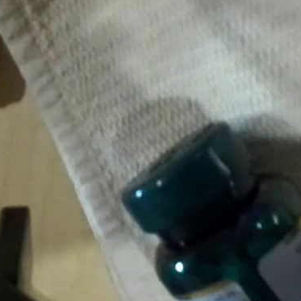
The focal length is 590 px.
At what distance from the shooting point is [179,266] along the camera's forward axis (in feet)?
0.563

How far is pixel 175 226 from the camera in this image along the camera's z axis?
0.567 ft

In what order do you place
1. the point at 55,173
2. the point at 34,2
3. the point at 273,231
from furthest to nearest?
the point at 55,173 → the point at 34,2 → the point at 273,231

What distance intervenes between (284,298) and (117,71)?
90mm

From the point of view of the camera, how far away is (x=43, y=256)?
0.230 meters

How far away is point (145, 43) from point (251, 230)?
7.1 cm

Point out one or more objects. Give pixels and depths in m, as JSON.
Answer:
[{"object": "dark green bottle", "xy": [209, 260], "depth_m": 0.168}]

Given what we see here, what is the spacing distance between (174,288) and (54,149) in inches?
2.86

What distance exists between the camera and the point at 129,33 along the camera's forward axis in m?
0.197

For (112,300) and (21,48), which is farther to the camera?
(112,300)

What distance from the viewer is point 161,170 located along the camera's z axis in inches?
6.78

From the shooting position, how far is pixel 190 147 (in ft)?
0.575

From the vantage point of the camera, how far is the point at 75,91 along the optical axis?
8.06 inches

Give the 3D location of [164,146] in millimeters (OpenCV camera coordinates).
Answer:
(4, -1, 206)

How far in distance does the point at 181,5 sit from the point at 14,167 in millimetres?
87

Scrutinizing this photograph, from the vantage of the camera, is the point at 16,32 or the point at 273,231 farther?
the point at 16,32

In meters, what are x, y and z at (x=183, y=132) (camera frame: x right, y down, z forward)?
(0.011, -0.006, 0.204)

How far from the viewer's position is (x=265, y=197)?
172 mm
